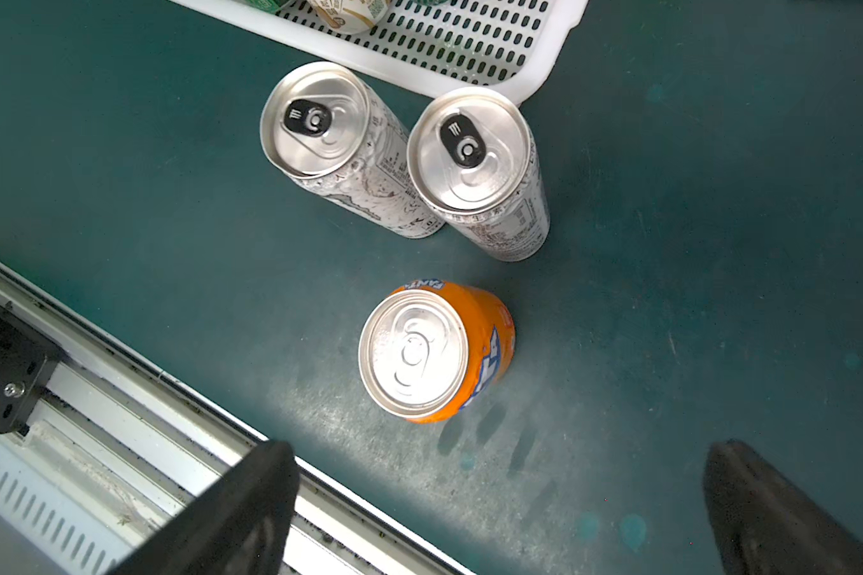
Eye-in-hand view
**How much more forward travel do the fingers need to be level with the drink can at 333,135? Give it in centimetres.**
13.0

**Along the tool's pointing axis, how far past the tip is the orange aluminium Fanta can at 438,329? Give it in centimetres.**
9.9

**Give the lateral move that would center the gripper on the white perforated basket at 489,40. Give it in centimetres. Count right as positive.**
-0.4

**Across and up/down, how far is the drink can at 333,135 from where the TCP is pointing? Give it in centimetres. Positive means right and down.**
-7.4, -3.4

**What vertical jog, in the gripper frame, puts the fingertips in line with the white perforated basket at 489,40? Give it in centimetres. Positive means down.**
-5.7

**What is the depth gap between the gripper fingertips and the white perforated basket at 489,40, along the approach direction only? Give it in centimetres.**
32.4

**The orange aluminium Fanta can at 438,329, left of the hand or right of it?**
left

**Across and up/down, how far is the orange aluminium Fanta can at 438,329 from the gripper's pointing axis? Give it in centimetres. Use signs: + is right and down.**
-2.6, 4.5

